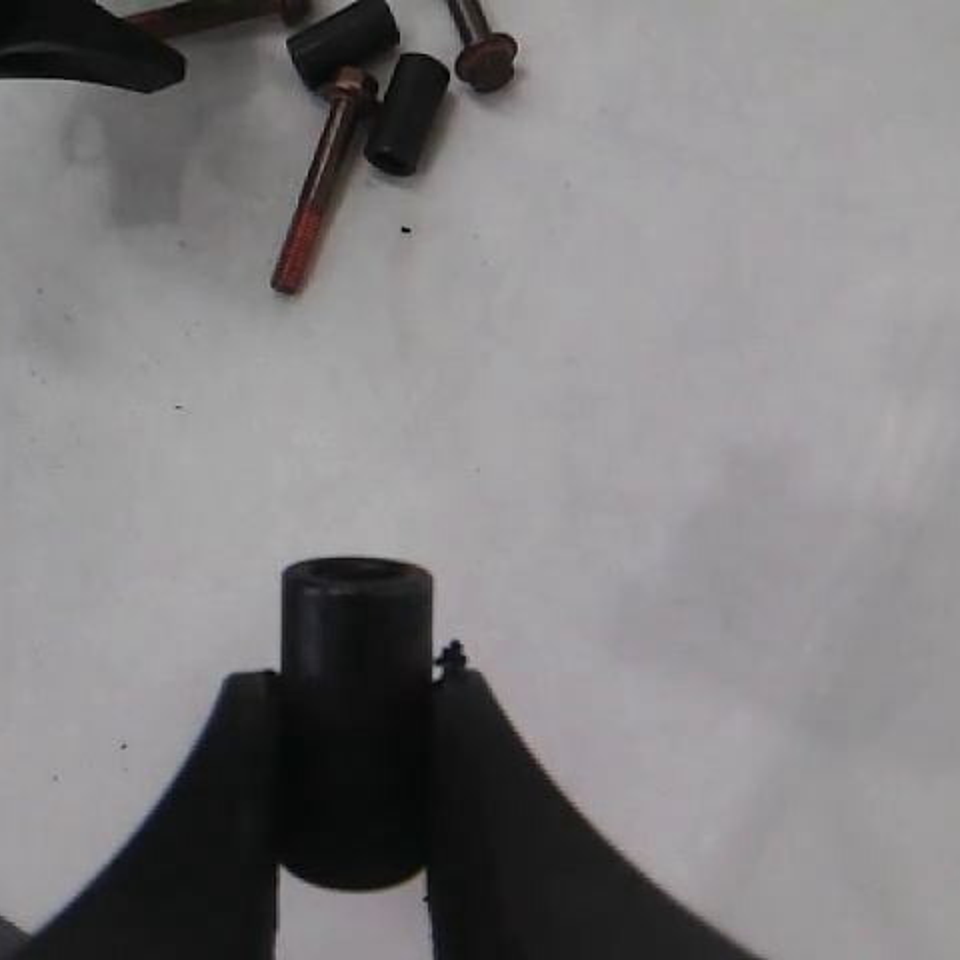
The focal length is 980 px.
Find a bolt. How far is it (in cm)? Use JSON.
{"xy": [351, 99], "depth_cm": 31.8}
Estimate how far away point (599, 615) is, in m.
0.292
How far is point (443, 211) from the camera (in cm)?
32.0
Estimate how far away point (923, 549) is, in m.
0.282
